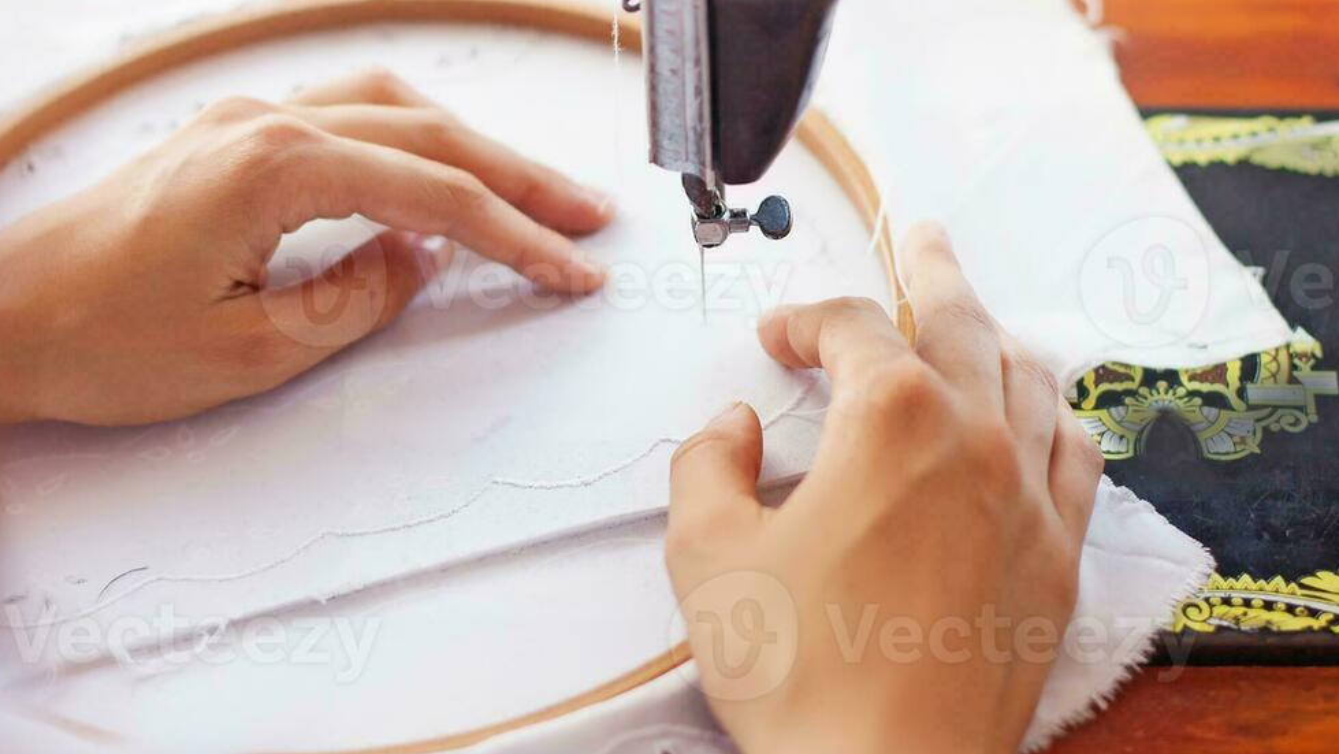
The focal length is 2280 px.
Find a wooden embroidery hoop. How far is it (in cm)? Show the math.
Pixel: (305, 23)
Endpoints: (41, 96), (908, 330)
Apparent size = sqrt((908 - 41)^2 + (330 - 96)^2) = 898 px
Physical size: about 24.6 cm
Distance from the camera = focal length * physical size / apparent size = 2280 * 24.6 / 898 = 62.5 cm
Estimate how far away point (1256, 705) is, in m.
0.506
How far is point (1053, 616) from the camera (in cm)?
49.7
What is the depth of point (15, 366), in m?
0.539
